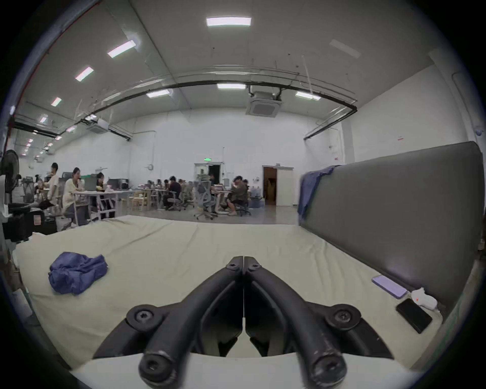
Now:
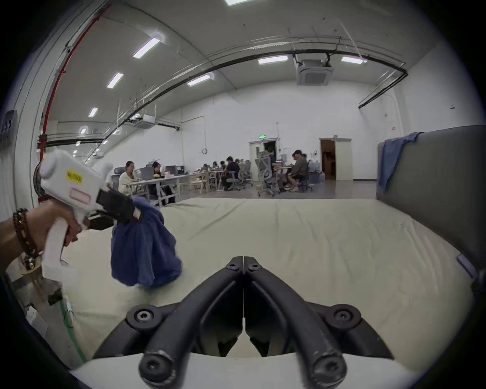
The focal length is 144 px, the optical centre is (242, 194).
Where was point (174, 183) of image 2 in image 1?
[114, 198]
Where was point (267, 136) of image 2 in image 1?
[212, 160]
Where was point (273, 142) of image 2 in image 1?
[218, 166]
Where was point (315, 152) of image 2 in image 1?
[257, 178]
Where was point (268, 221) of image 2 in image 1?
[181, 242]
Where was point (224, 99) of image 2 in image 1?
[178, 118]
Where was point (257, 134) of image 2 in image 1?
[203, 156]
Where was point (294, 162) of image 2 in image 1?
[234, 187]
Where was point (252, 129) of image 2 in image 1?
[199, 151]
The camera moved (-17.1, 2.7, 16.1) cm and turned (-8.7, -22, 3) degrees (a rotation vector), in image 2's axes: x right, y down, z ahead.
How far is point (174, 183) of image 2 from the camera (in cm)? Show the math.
Match in image 1: (114, 198)
Lens distortion: too large to triangulate
Estimated depth ≈ 194.3 cm
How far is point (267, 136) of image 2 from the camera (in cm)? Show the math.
Match in image 1: (212, 160)
Lens distortion: small
Corrected for the turn = (212, 160) rotated by (8.7, 22, -3) degrees = (266, 136)
Disparity in x = 266 - 267 = -1 px, too small to triangulate
Estimated depth ≈ 676.7 cm
